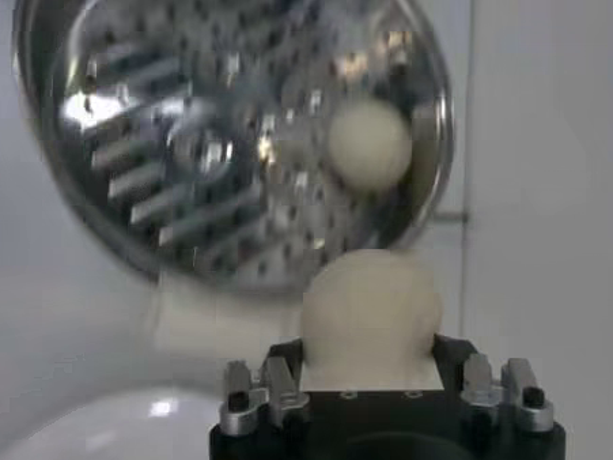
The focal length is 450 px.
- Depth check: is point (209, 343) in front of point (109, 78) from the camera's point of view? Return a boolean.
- True
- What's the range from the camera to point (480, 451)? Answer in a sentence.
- The estimated depth of point (480, 451) from the camera is 13.2 centimetres.
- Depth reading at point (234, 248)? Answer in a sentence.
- Point (234, 248) appears at a camera distance of 35.5 centimetres.
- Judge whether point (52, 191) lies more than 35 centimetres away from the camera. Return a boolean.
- True
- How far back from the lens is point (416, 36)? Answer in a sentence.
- Point (416, 36) sits 38.1 centimetres from the camera.
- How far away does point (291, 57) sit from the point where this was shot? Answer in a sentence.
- Measured from the camera, point (291, 57) is 39.9 centimetres away.
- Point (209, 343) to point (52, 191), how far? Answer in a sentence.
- Measured point to point, point (209, 343) and point (52, 191) are 27.0 centimetres apart.
